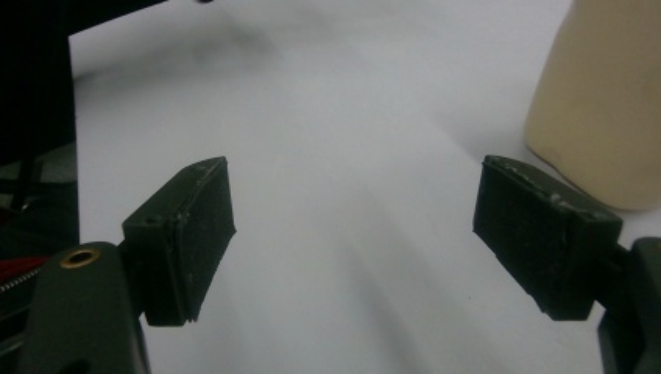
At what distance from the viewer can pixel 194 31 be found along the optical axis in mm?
408

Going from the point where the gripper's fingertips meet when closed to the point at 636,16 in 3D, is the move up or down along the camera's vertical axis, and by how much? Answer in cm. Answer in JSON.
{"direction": "up", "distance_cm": 7.3}

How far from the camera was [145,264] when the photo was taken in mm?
69

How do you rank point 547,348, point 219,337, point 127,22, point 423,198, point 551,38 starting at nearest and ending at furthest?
point 547,348 → point 219,337 → point 423,198 → point 551,38 → point 127,22

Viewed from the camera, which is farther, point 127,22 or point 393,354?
point 127,22

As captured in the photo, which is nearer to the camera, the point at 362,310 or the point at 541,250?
the point at 541,250

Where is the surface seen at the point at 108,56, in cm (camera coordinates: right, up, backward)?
(-26.7, 15.7, -40.5)

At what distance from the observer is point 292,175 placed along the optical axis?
9.44 inches

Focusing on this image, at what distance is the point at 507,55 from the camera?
289mm

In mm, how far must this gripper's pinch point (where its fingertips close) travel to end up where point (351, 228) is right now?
94

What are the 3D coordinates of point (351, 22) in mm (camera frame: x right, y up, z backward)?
(23, 177, -365)

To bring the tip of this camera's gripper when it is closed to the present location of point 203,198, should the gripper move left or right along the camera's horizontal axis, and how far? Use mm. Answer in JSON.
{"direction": "left", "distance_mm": 40}

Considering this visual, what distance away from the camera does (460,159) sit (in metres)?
0.225

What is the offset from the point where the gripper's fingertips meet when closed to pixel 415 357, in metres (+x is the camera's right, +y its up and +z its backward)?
(0.031, -0.072, -0.043)

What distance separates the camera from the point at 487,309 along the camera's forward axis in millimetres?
164

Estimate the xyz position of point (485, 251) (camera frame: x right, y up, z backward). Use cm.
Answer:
(8.4, -3.5, -18.2)

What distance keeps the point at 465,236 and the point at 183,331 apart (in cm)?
16.3

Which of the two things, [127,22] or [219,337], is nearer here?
[219,337]

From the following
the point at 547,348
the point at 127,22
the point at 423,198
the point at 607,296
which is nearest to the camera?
the point at 607,296

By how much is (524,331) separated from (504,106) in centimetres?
16.3

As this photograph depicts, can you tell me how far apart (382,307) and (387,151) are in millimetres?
111

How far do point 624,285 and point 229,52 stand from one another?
1.239ft

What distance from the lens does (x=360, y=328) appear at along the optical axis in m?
0.168

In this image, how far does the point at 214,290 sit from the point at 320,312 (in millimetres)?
64

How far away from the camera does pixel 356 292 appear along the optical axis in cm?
17.9

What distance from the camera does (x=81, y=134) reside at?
12.39 inches

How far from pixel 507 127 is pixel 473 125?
0.89 inches
